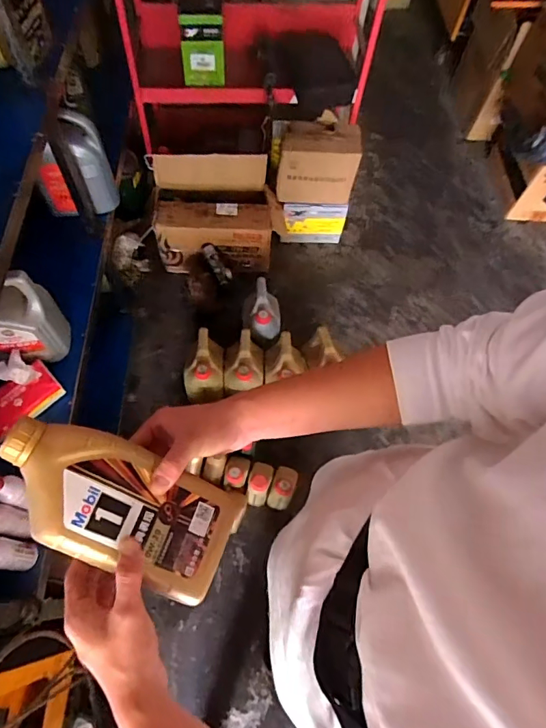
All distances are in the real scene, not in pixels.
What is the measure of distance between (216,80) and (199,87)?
7.5cm

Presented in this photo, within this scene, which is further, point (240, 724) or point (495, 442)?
point (240, 724)

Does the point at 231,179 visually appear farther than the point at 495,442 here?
Yes

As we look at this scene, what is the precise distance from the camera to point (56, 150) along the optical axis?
1049 mm

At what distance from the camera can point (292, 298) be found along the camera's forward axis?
1.778 metres

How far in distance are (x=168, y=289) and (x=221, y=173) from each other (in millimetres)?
488

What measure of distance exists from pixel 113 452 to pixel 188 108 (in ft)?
5.748

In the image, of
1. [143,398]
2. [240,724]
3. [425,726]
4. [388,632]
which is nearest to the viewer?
[425,726]

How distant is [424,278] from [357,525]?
168.5 cm

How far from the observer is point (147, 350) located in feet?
5.438

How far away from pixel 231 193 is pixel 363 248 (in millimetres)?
610

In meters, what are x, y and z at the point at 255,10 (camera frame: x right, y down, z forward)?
(-0.068, -1.279, 1.618)

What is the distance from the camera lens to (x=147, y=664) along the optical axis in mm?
357

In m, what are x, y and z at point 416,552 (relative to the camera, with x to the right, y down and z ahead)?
(0.091, 0.121, 0.297)

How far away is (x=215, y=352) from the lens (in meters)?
1.406

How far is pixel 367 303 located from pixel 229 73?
3.102ft

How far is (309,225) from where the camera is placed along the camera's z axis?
1.861 meters

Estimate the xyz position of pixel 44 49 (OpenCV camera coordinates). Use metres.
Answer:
(-0.480, -0.659, 0.906)

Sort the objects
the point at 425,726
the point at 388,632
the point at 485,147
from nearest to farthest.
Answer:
the point at 425,726 → the point at 388,632 → the point at 485,147

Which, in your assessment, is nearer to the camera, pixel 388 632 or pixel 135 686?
pixel 388 632

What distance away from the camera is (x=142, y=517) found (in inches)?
15.99

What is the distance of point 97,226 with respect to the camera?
49.69 inches

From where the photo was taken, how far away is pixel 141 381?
5.246ft
